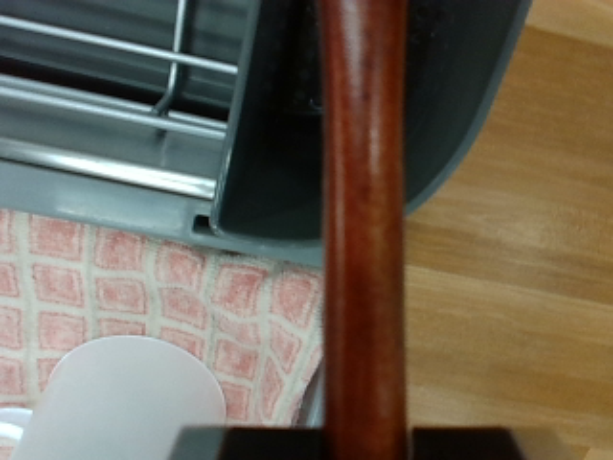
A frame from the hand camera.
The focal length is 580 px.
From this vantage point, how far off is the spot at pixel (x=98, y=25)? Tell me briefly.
Maybe 233 millimeters.

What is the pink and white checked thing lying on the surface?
A cloth or towel

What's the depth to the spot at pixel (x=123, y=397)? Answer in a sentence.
The spot at pixel (x=123, y=397) sits about 200 millimeters away.

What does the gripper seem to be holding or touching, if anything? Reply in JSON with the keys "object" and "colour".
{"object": "long smooth rod or handle, likely wooden", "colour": "reddish brown"}

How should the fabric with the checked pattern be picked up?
Pinch a free edge or fold and lift gently, after clearing anything resting on it.

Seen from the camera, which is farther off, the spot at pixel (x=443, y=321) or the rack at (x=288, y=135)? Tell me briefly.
The spot at pixel (x=443, y=321), I'd say.

